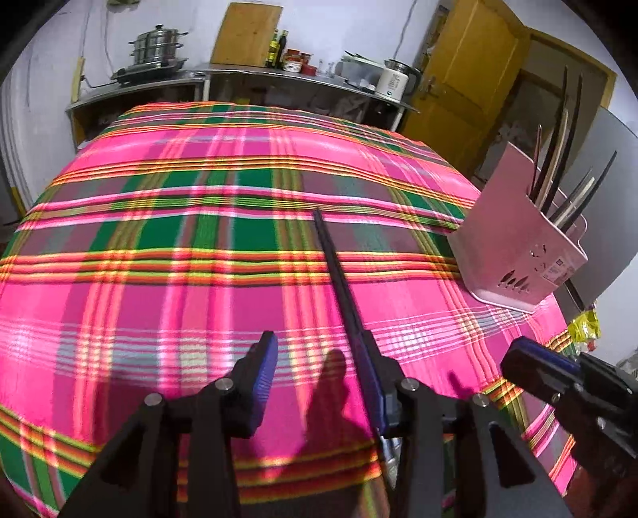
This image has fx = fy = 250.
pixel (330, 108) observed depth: 127 centimetres
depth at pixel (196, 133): 27 centimetres
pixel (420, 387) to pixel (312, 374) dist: 7 centimetres
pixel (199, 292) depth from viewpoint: 14 centimetres
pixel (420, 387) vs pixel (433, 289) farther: Pixel (433, 289)
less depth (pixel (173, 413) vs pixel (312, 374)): Pixel (173, 413)
